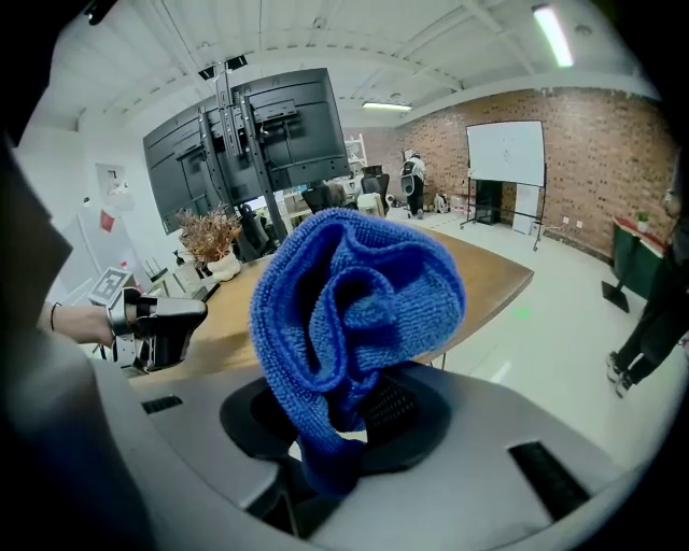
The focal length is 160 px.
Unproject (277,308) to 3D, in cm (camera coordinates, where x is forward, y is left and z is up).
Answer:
(6.2, 2.6, -1.4)

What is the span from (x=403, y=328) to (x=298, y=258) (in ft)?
0.17

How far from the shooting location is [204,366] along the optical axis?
0.22m

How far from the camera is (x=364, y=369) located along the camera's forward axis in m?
0.07

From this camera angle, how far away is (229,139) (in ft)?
1.78

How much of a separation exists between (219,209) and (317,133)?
649 millimetres

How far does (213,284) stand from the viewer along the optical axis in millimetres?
497

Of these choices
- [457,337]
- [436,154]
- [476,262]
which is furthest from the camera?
[436,154]

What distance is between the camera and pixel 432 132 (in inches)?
106.61

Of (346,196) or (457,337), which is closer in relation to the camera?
(457,337)

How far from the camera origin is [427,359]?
184 mm

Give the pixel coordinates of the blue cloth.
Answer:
(350, 312)

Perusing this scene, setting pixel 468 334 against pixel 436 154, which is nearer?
pixel 468 334

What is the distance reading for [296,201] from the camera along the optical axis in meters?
3.15

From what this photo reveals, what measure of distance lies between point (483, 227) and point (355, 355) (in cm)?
335.1

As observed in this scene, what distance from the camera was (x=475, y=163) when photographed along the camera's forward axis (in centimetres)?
185.0

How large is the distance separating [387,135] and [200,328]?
496.1 cm

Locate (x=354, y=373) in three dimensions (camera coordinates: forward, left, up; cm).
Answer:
(6.8, -0.6, -4.6)
